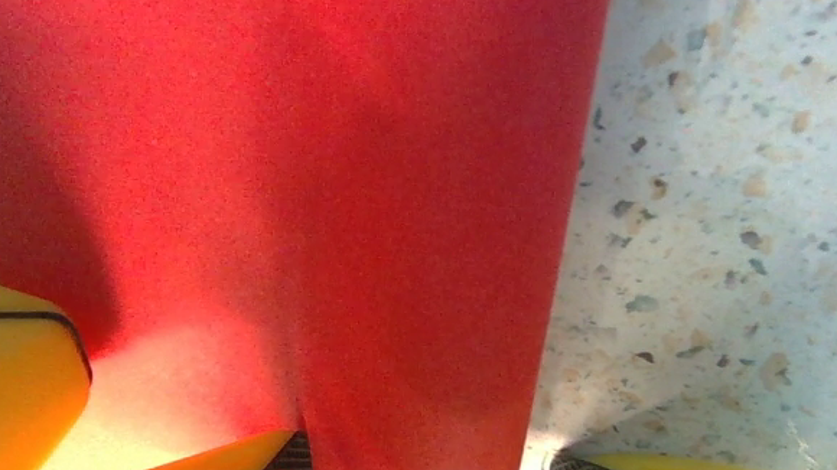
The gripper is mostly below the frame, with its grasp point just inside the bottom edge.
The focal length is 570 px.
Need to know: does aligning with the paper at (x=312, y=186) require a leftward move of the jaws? yep
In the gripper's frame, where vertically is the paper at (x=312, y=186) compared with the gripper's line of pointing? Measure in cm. 4.7 cm up
